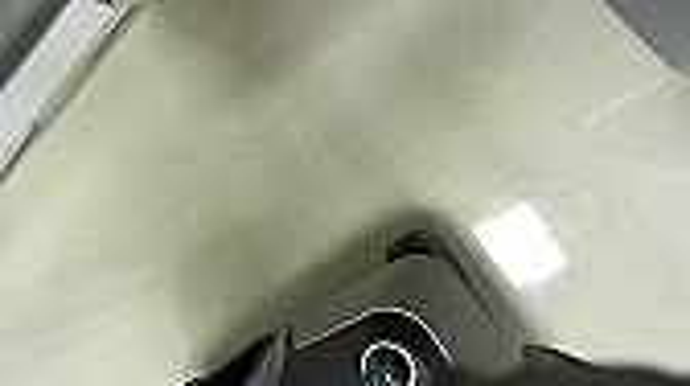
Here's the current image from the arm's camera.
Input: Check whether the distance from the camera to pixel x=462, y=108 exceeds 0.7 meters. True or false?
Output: false
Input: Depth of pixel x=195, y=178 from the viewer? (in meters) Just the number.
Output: 0.787
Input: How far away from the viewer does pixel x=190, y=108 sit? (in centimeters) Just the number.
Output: 76.6
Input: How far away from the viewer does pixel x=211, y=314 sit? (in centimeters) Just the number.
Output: 79.6
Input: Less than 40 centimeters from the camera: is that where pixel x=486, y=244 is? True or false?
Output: false
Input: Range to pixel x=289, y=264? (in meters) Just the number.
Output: 0.706
